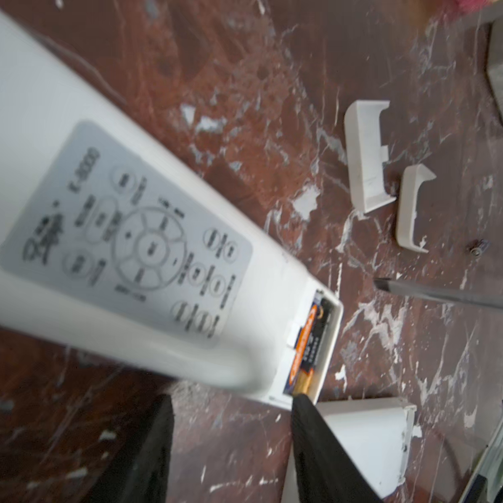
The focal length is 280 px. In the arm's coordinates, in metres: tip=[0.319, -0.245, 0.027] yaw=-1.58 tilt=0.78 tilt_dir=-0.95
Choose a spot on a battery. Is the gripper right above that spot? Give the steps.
Battery: pixel (306, 343)
Where the gripper would land: (200, 390)
Offset right in the picture ≈ 0.047 m
Offset up in the picture ≈ 0.010 m
Picture right, in the arm's axes = (cos(yaw), sin(yaw)) = (cos(-1.58), sin(-1.58)) = (-0.009, -1.000)
Picture up, in the arm's axes = (-sin(yaw), cos(yaw)) = (1.000, -0.009)
Move = offset right × picture right + offset up × picture up = 0.047 × (-0.009, -1.000) + 0.010 × (1.000, -0.009) = (0.010, -0.047) m
New position = tip + move = (0.319, -0.245) + (0.010, -0.047) = (0.329, -0.292) m
Length of the move = √(0.010² + (-0.047)²) = 0.048 m
Lined up (within 0.02 m)? 0.048 ≥ 0.02, so no
